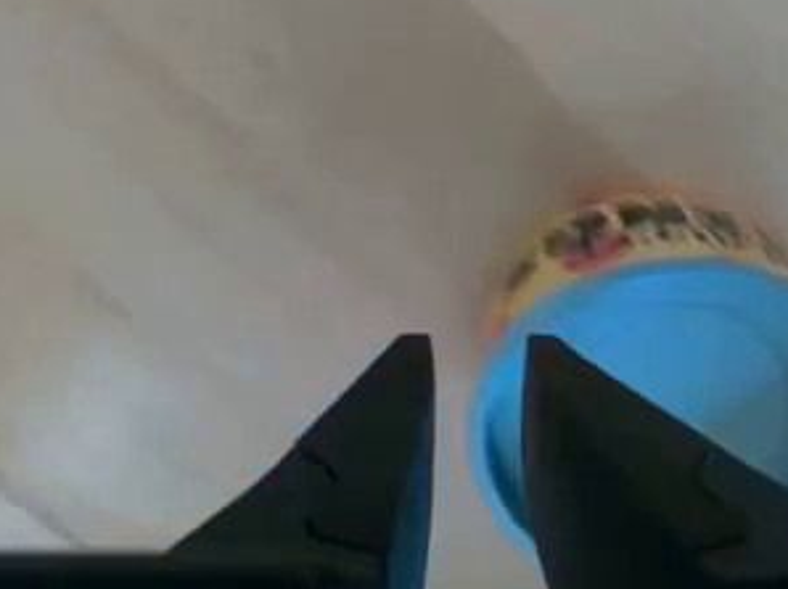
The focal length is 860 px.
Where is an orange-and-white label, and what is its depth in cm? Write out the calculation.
Position in the image: (638, 225)
Opposite edges: (508, 274), (757, 226)
Apparent size = √((757 − 508)² + (274 − 226)²) = 254 px
True size ≈ 4.5 cm
Depth = focal length × true size ÷ apparent size = 860 × 4.5 ÷ 254 = 15.2 cm
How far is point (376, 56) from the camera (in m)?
0.16
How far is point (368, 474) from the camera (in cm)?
6.5
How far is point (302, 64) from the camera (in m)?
0.16
